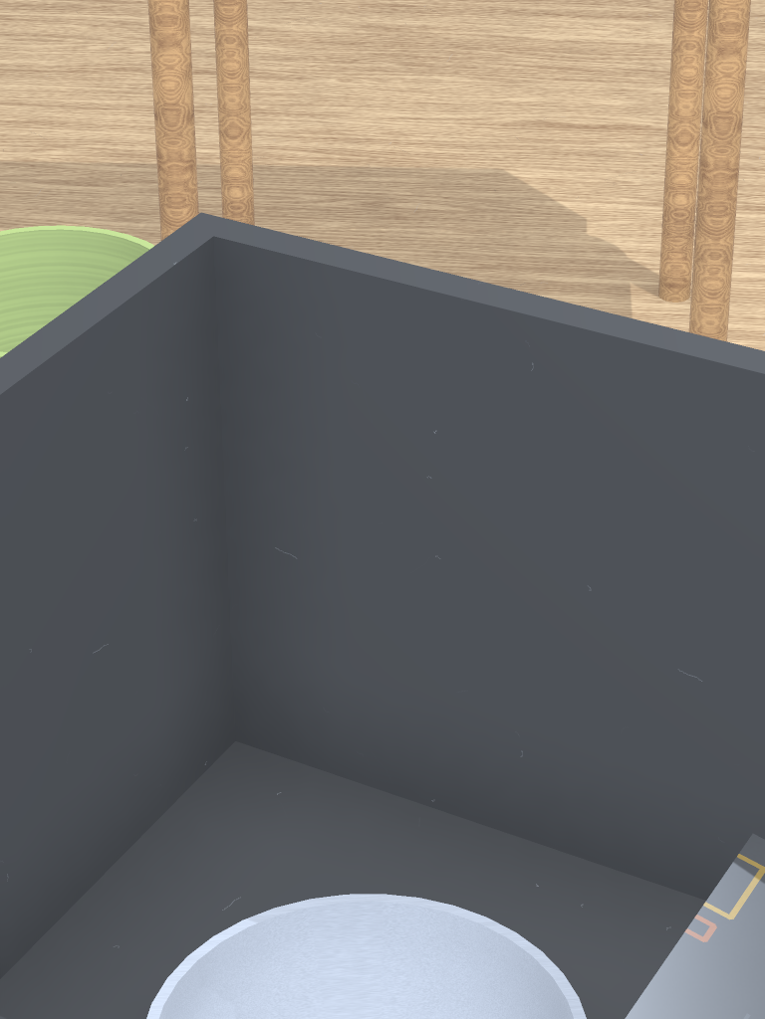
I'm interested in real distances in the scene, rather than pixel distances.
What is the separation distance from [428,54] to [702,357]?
7.272ft

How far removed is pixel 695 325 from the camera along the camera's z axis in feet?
6.40

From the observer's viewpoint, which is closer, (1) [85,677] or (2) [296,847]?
(1) [85,677]

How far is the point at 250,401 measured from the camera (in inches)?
29.16

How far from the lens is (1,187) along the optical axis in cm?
256.8

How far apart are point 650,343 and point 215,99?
83.40 inches

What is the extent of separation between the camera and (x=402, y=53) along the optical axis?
2.84 meters

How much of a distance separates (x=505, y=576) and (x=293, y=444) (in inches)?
2.72

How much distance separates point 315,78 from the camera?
2.78 m

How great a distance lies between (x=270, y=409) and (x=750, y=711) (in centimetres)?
15.3

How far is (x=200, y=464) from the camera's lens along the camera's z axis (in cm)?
74.5

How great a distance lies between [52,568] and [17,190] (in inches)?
75.44

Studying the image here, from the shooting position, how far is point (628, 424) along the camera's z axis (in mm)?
682

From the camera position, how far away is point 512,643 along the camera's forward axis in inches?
28.96

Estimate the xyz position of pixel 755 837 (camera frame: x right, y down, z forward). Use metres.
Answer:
(0.089, 0.078, 0.647)

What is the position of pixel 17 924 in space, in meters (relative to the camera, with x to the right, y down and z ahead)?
(-0.097, 0.110, 0.721)

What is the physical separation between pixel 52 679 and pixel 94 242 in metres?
0.24

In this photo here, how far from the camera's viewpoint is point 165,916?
74.1cm

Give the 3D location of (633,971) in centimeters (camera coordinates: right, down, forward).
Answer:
(6.6, 12.3, 72.1)

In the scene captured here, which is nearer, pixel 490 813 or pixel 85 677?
pixel 85 677
